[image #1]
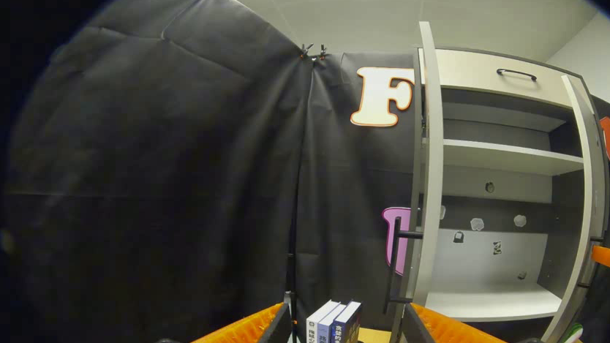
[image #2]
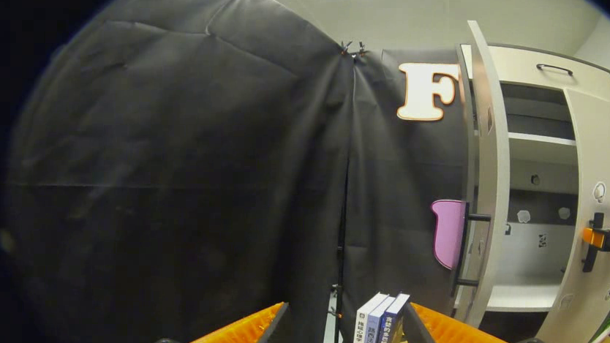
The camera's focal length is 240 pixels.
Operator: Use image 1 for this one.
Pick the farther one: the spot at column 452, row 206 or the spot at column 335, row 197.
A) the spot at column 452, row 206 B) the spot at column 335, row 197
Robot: B)
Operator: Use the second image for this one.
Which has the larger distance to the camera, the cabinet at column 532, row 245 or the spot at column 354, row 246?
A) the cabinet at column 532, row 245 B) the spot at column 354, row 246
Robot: B)
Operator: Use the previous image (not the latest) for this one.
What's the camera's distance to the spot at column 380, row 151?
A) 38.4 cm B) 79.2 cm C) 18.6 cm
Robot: B)
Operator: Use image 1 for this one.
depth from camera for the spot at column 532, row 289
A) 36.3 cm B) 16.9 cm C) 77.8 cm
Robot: A)
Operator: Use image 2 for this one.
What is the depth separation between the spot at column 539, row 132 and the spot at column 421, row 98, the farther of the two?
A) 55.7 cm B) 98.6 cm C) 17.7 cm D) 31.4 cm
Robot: D)
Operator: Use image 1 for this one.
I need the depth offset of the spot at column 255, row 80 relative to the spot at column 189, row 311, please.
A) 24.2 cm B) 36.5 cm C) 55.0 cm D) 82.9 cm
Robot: A)
